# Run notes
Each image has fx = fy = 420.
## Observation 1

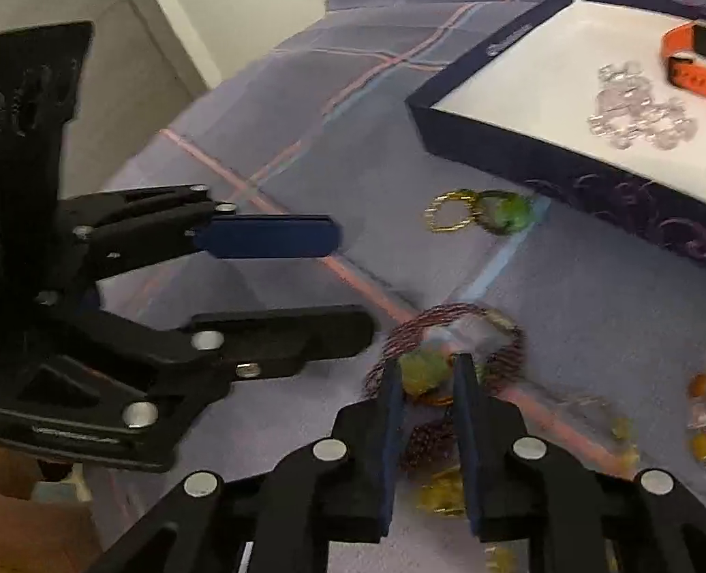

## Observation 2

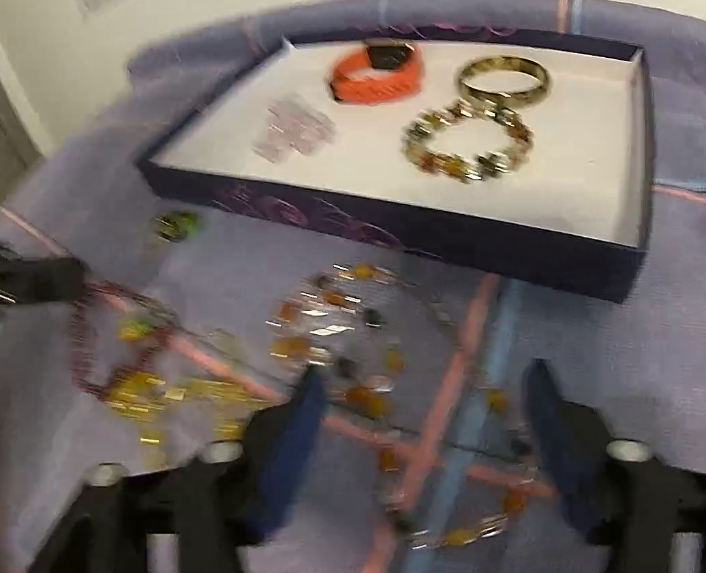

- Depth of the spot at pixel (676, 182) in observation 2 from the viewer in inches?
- 6.1in
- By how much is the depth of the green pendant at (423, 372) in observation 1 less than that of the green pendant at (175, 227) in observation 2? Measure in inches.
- 3.6in
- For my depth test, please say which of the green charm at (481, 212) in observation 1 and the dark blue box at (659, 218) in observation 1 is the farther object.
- the green charm
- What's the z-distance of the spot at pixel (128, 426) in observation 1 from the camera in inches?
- 3.2in
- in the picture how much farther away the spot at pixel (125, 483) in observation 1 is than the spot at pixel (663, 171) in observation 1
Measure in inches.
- 1.2in
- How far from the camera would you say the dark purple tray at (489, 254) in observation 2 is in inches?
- 5.8in
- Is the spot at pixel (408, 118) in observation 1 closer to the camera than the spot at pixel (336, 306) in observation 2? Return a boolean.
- false
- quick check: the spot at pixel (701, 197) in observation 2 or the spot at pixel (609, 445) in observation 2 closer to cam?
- the spot at pixel (609, 445) in observation 2
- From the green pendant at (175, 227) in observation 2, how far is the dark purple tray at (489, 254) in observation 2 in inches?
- 6.9in
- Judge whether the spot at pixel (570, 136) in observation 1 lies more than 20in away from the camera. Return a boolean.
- false
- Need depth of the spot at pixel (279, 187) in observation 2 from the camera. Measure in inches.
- 7.2in
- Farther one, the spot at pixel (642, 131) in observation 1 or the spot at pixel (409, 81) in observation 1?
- the spot at pixel (409, 81) in observation 1
